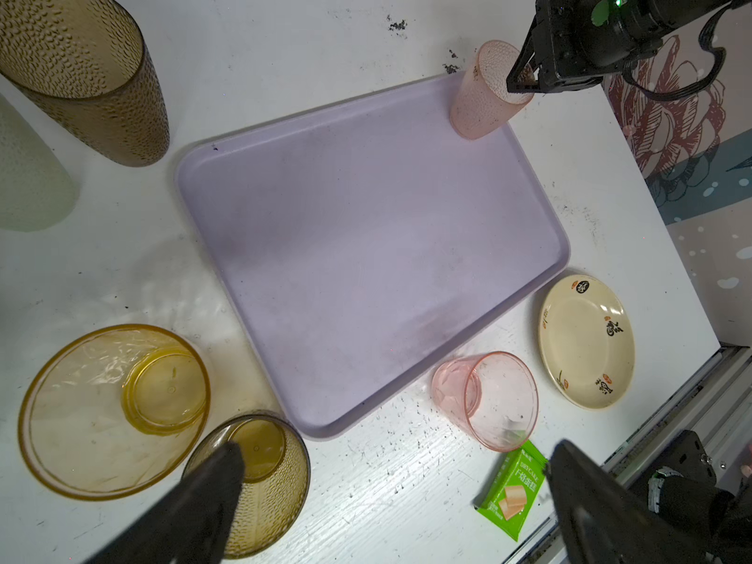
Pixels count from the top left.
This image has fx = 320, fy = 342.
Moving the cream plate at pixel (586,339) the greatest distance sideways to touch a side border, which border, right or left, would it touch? left
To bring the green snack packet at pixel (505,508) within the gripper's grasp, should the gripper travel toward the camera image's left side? no
